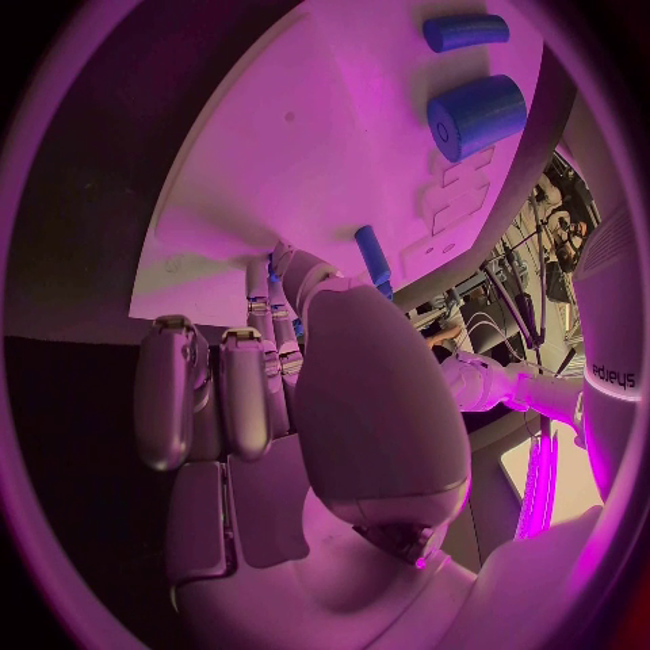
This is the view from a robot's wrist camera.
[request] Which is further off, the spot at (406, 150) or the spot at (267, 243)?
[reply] spot at (267, 243)
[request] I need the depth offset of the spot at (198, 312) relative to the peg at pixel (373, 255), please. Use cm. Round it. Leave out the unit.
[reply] 4
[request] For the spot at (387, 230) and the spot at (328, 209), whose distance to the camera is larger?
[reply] spot at (387, 230)
